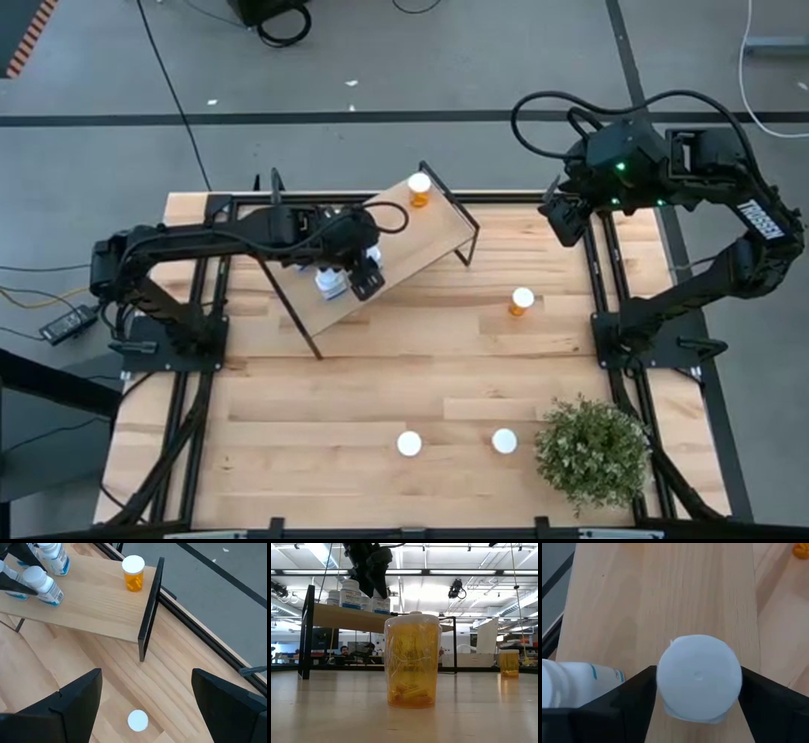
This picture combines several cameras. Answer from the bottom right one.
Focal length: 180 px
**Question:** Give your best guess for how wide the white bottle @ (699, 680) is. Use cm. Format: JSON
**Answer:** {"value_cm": 3.9}

